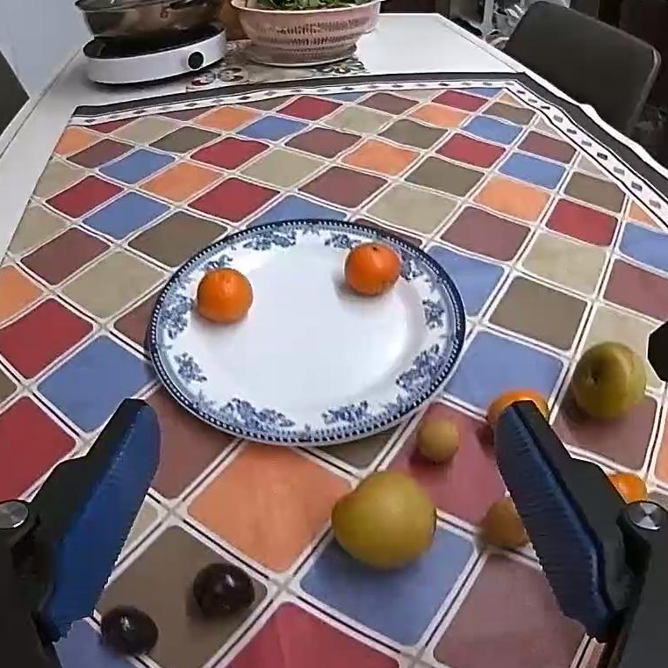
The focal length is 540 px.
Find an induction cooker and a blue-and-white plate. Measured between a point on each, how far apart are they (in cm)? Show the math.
Induction cooker: pixel (156, 37), depth ~ 77.7 cm
Blue-and-white plate: pixel (420, 362), depth ~ 34.1 cm
Difference across the image ~ 54.2 cm
Depth difference = 77.7 - 34.1 = 43.6 cm
Total distance = sqrt(difference across the image**2 + depth difference**2) = sqrt(54.2**2 + 43.6**2) = 69.6 cm
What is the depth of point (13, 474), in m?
0.278
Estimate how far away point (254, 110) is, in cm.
70.3
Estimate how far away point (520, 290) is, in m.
0.411
